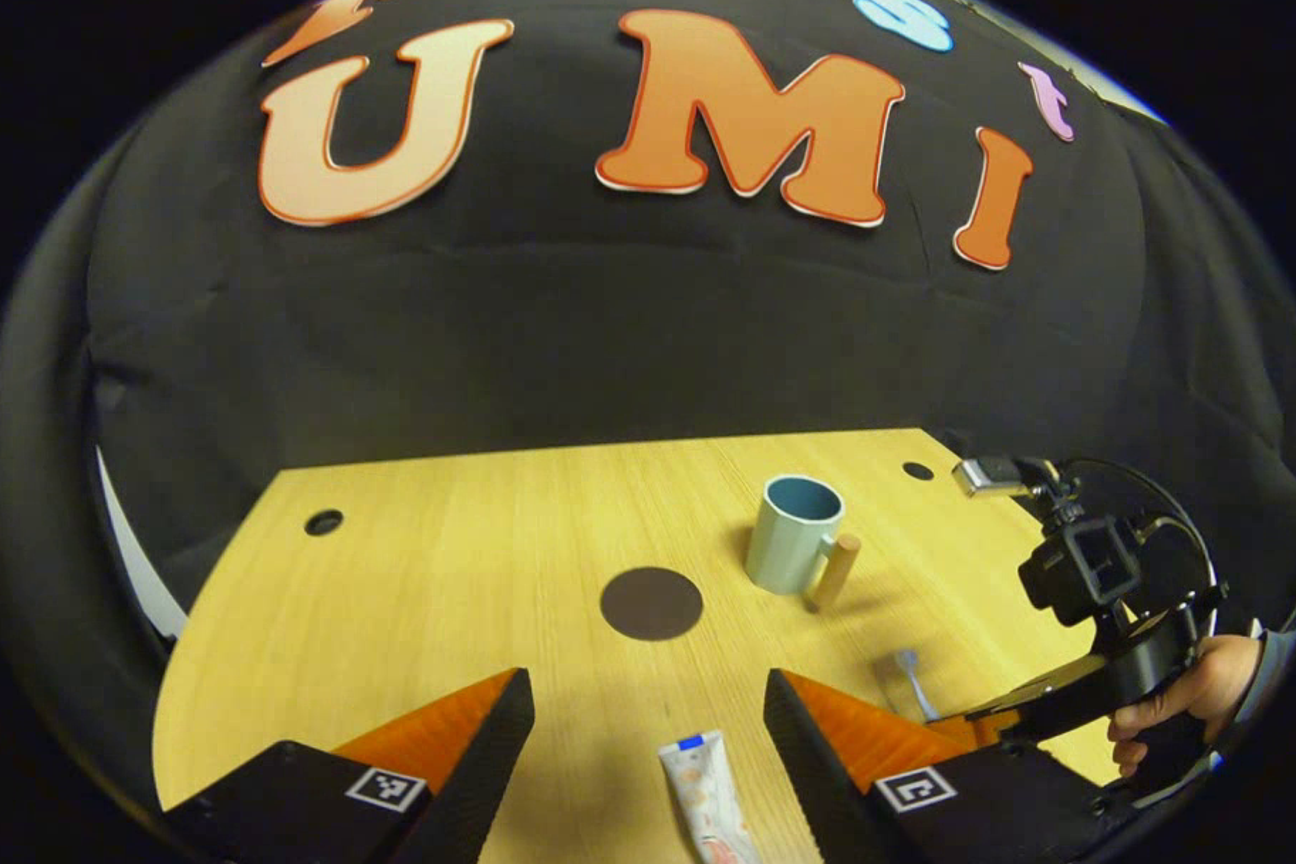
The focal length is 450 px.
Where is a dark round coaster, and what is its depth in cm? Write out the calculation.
Location: (652, 603)
Edges: (601, 603), (702, 603)
Apparent size = 702 - 601 = 101 px
True size ~ 9.1 cm
Distance = focal length * true size / apparent size = 450 * 9.1 / 101 = 40.5 cm
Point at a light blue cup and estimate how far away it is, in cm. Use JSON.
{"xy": [797, 539], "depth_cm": 37.3}
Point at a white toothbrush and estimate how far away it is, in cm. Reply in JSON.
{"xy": [905, 657], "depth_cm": 33.5}
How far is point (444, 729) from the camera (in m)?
0.09
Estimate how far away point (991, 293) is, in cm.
53.1
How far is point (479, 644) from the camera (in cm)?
34.5
